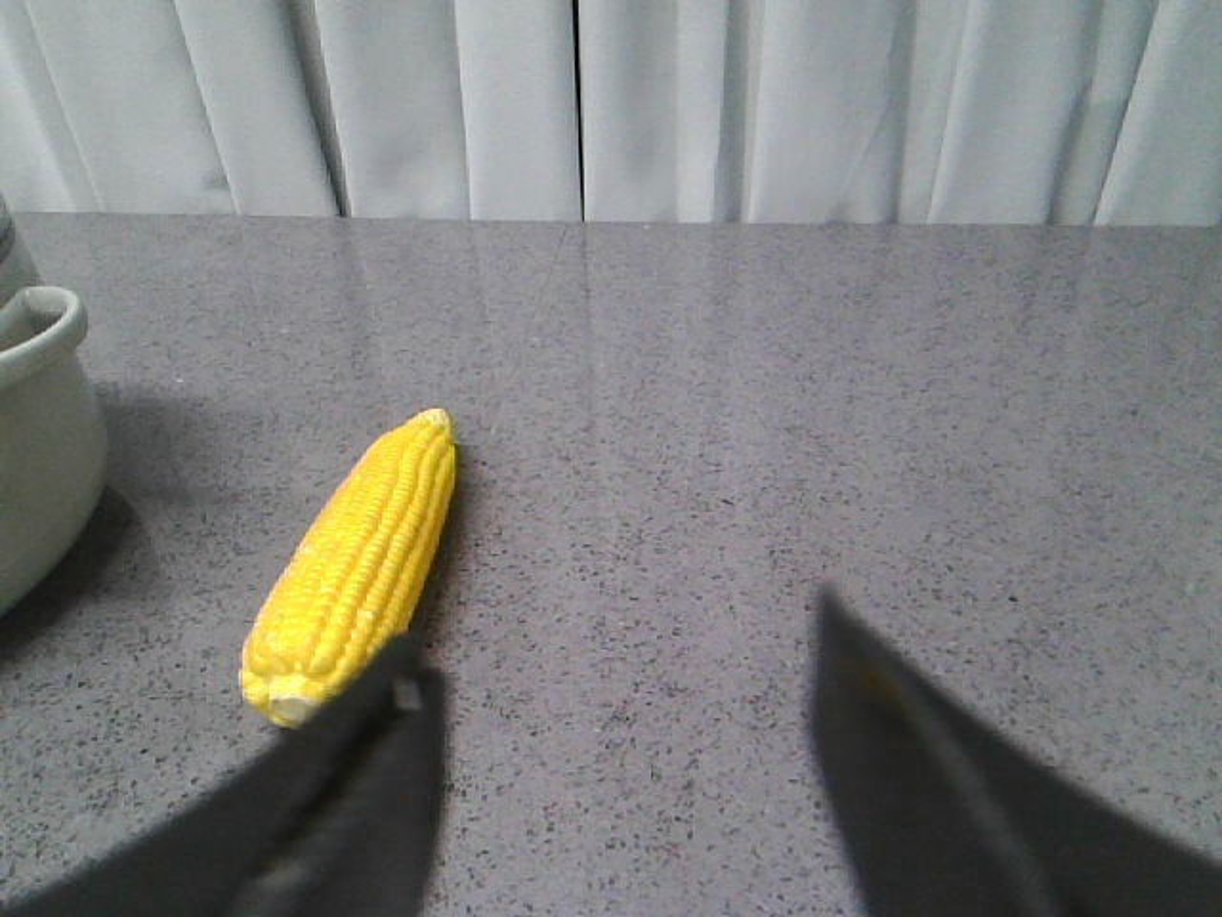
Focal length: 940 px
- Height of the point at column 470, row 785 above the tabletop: 0.000 metres
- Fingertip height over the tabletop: 0.181 metres
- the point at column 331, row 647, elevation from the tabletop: 0.042 metres
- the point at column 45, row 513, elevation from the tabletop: 0.045 metres
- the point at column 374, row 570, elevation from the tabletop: 0.043 metres
